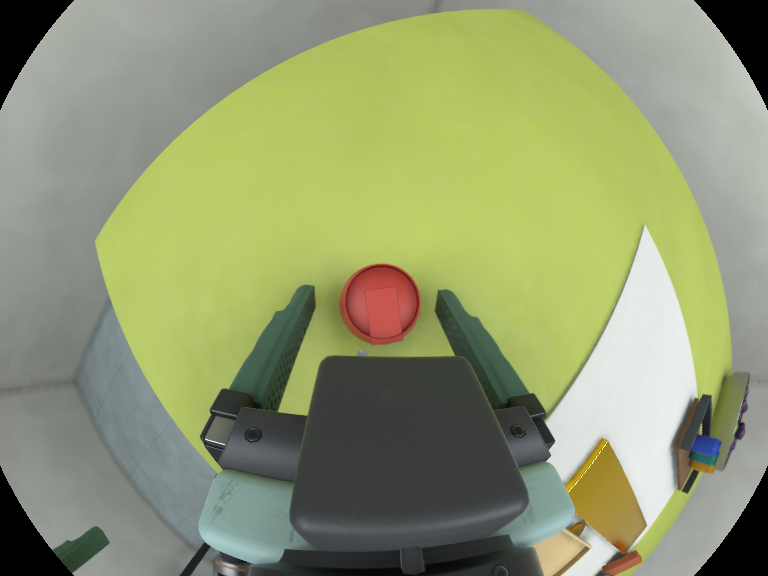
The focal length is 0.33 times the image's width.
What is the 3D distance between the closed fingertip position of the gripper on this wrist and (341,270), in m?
0.047

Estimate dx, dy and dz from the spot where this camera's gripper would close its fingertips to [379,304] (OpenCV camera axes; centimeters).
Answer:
(0.3, 0.0, -5.9)

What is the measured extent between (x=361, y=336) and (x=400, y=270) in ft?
0.113

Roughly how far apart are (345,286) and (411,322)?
0.114 feet

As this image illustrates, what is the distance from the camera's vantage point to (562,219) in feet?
0.731

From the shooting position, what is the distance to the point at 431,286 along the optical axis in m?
0.202

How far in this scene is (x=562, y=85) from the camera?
0.268 meters

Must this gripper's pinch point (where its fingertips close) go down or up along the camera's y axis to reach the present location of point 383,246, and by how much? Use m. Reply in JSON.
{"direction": "up", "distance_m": 0.041}

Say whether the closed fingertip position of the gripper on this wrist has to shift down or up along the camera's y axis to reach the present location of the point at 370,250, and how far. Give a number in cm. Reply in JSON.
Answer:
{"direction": "up", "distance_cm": 3.7}

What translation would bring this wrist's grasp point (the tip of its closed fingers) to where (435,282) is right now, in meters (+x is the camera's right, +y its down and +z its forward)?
(0.047, -0.012, 0.035)

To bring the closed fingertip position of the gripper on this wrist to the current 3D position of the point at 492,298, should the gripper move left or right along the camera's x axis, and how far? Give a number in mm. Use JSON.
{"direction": "right", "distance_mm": 98}

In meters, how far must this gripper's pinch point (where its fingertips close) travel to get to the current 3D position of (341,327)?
0.044

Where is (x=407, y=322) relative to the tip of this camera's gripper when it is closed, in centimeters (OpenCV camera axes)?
(1.5, 0.8, -5.8)

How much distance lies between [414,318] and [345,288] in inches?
1.34

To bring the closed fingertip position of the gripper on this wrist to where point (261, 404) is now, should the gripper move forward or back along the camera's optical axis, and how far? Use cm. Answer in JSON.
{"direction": "back", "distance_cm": 9.7}

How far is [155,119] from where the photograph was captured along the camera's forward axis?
0.503 m

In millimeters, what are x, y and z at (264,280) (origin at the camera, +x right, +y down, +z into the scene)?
(-98, -6, 193)

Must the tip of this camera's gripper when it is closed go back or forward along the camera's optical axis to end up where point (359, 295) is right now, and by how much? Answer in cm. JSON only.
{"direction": "back", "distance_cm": 5.8}

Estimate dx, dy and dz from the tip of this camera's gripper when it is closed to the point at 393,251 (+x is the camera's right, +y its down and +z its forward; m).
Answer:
(0.013, -0.036, 0.035)

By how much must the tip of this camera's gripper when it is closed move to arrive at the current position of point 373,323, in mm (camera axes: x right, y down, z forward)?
(1, 8, -60)
